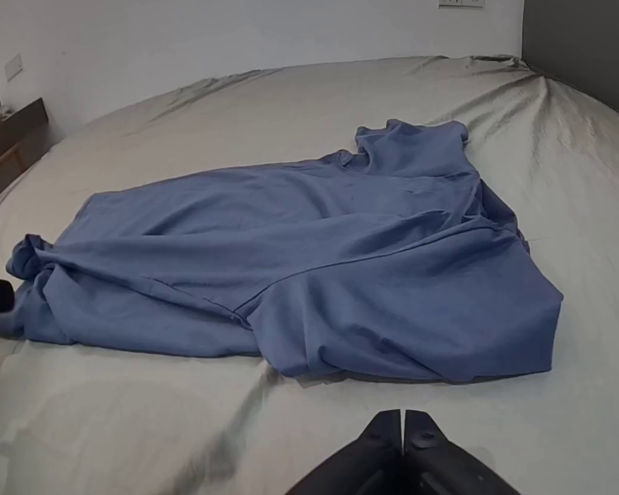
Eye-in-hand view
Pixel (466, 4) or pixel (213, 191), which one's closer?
pixel (213, 191)
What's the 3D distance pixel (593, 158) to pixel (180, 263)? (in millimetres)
approximately 556 mm
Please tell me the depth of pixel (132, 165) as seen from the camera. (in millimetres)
approximately 646 mm
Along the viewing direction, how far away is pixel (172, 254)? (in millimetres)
approximately 337 mm
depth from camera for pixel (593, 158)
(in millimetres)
approximately 364 mm
